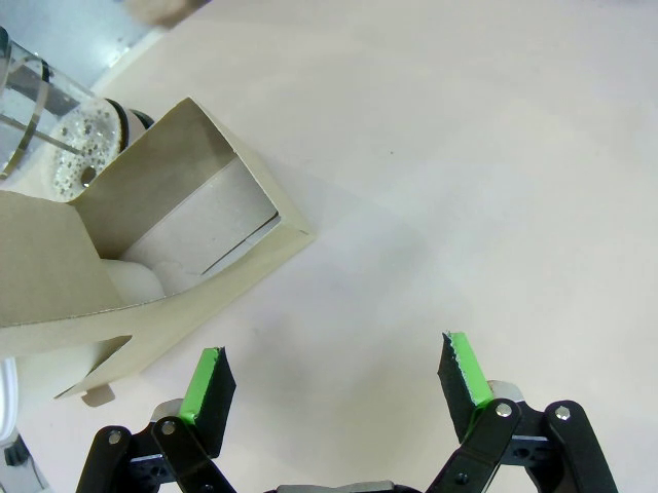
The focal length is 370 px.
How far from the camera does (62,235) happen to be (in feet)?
0.48

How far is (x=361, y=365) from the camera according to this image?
0.23 meters

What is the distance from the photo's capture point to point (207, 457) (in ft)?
0.25

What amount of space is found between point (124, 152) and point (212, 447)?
6.07 inches

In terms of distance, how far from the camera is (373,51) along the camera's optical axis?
0.25 metres

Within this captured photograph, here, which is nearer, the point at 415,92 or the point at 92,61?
the point at 415,92

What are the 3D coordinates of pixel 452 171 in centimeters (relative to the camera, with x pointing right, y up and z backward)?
(8.4, 5.5, -23.8)

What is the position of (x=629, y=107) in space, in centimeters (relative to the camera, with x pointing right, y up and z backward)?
(25.5, 12.2, -22.3)

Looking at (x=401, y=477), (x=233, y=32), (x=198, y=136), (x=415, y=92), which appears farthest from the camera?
(x=233, y=32)

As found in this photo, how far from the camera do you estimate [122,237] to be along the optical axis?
24.3cm

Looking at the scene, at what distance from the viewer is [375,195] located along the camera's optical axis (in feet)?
0.80

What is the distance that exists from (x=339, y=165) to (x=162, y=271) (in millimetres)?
150

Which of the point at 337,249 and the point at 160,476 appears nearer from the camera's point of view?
the point at 160,476

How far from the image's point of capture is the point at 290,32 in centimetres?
26.5

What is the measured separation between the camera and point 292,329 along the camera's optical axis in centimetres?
24.2

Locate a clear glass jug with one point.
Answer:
[47,119]

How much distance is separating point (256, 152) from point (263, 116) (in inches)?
1.14

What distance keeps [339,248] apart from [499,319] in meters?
0.12
